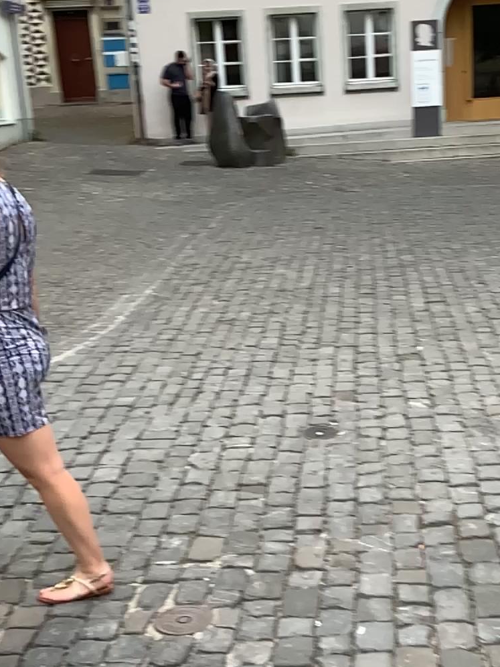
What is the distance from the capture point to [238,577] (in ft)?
11.9

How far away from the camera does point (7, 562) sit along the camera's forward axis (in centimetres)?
388

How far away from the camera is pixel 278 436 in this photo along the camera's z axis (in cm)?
496

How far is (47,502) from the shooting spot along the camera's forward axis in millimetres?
3507

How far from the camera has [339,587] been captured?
3.52 m

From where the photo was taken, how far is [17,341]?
3.39 m

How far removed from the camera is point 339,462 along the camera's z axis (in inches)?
182

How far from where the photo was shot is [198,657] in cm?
316
